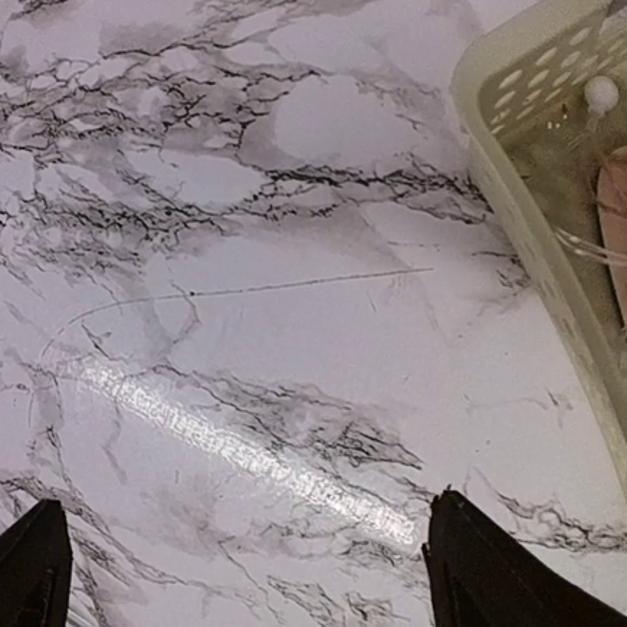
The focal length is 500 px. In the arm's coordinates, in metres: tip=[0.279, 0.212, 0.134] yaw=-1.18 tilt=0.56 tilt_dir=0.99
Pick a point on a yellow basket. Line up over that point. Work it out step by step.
Yellow basket: pixel (527, 69)
Spot straight below the gripper: (343, 395)
Offset right in the picture ≈ 0.069 m
Offset up in the picture ≈ 0.112 m
Picture right, in the arm's axes = (cos(yaw), sin(yaw)) = (cos(-1.18), sin(-1.18)) = (0.381, -0.925)
Picture up, in the arm's axes = (-sin(yaw), cos(yaw)) = (0.925, 0.381)
Move = offset right × picture right + offset up × picture up = 0.069 × (0.381, -0.925) + 0.112 × (0.925, 0.381) = (0.130, -0.021) m
New position = tip + move = (0.279, 0.212) + (0.130, -0.021) = (0.409, 0.191) m
Length of the move = √(0.130² + (-0.021)²) = 0.132 m
Lined up before the move (within 0.02 m)? 0.132 ≥ 0.02, so no
